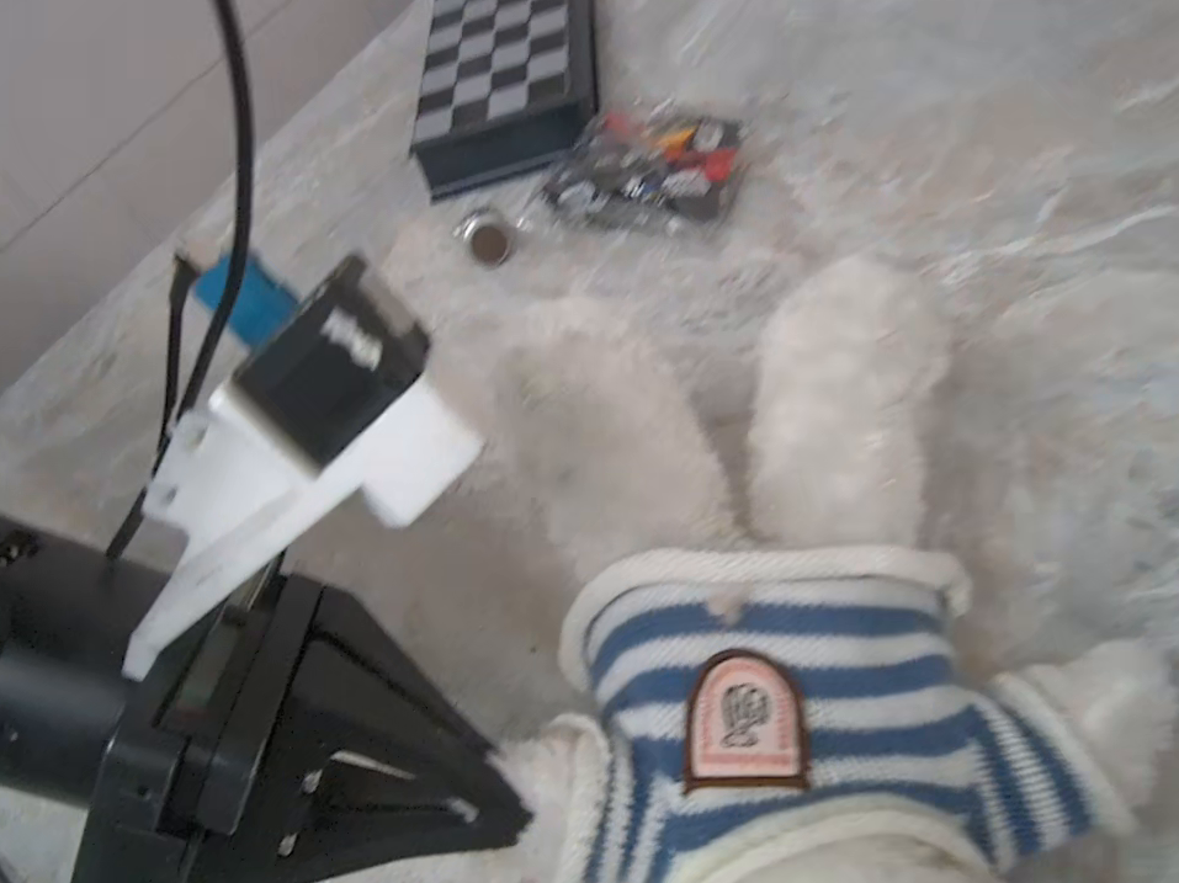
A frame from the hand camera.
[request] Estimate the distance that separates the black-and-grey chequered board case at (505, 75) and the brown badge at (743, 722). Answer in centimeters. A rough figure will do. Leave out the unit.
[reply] 48
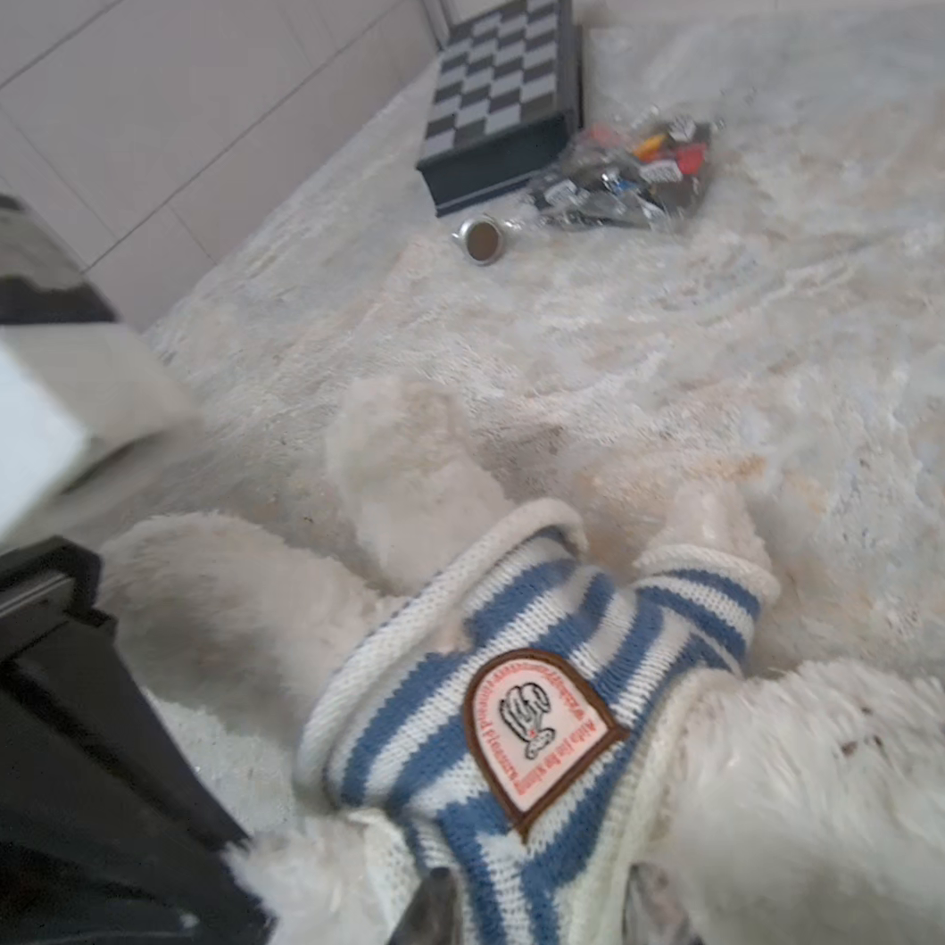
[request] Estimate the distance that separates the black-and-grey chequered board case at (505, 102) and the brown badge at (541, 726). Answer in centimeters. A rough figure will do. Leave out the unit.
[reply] 49
